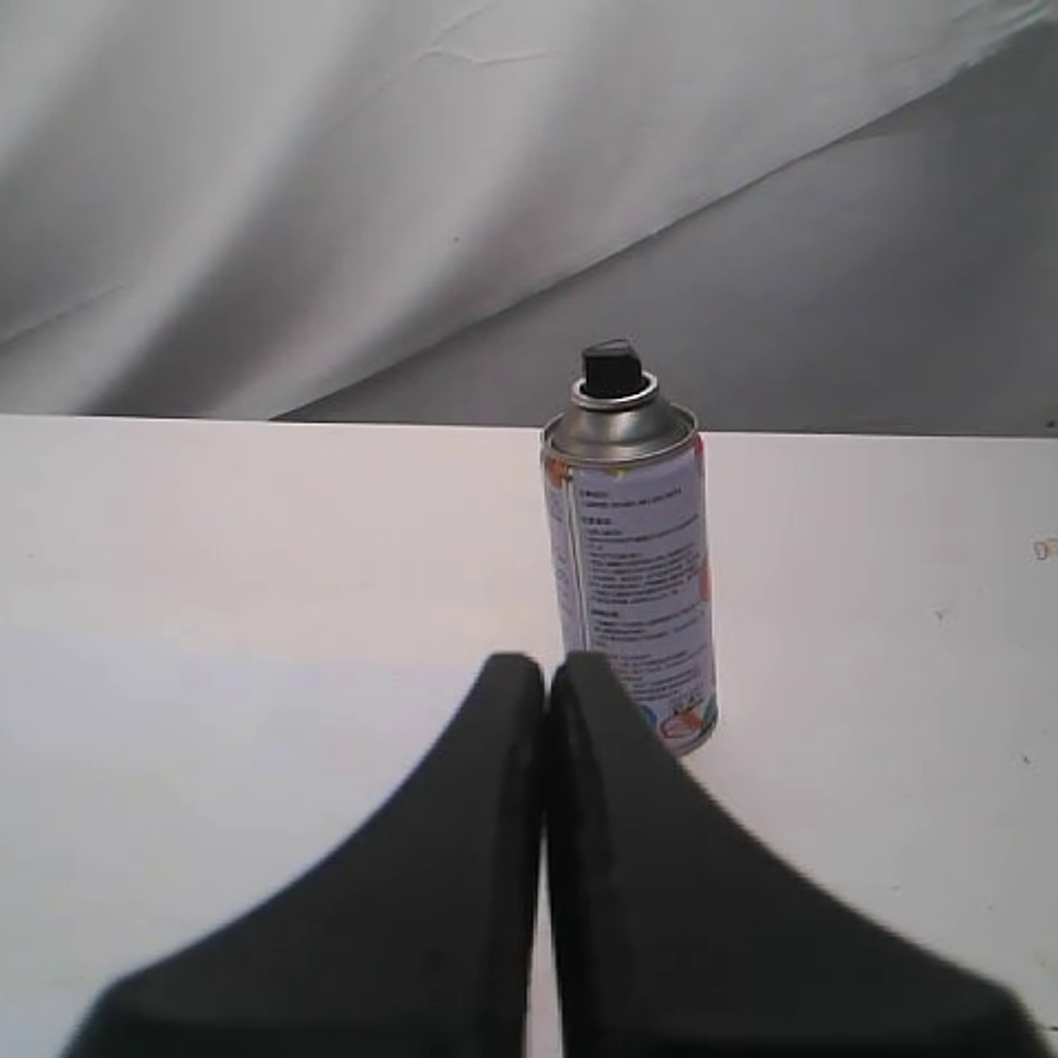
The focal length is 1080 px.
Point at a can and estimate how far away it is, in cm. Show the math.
Position in the image: (624, 452)
Endpoints: (554, 552), (706, 543)
Span in the image = sqrt((706 - 554)**2 + (552 - 543)**2) = 152 px
True span ~ 5.7 cm
Depth = focal length * true span / span in the image = 1080 * 5.7 / 152 = 40.5 cm
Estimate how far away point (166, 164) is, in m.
1.043
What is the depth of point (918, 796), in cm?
39.5
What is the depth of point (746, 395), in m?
0.998
